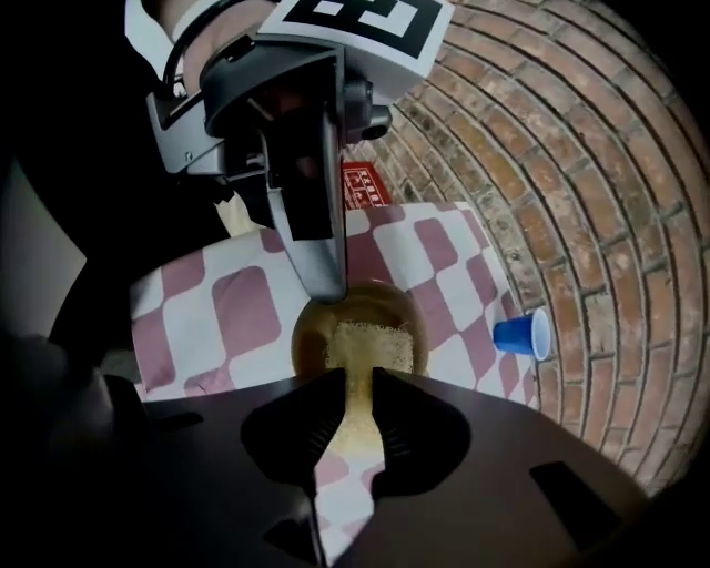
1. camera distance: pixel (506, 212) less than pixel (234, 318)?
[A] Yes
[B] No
[B] No
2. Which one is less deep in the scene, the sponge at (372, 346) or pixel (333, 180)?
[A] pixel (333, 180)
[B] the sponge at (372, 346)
[A] pixel (333, 180)
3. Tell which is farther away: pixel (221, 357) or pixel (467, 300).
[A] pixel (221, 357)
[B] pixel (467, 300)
[B] pixel (467, 300)
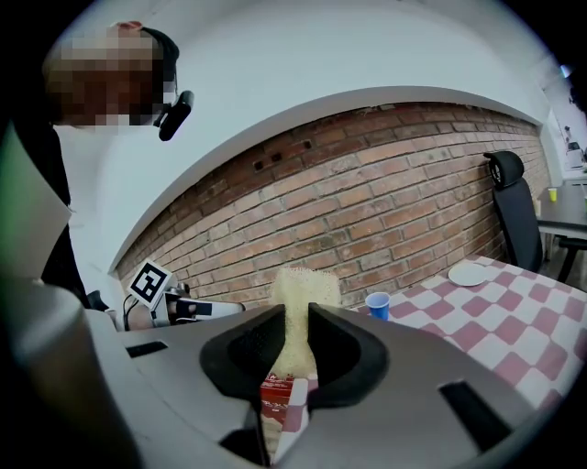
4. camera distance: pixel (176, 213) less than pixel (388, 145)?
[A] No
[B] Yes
[A] No
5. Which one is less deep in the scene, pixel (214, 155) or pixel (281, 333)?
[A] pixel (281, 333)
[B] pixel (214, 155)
[A] pixel (281, 333)
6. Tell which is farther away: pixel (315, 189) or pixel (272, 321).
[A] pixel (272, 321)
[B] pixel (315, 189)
[B] pixel (315, 189)
